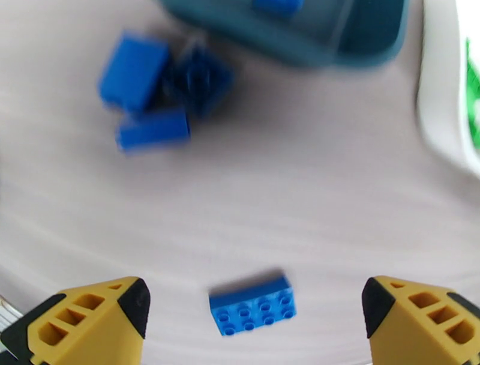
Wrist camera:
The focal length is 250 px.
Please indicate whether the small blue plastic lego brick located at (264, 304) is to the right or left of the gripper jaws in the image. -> right
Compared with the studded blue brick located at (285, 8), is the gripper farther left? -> yes
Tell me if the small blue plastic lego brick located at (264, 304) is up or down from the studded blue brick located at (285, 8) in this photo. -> down
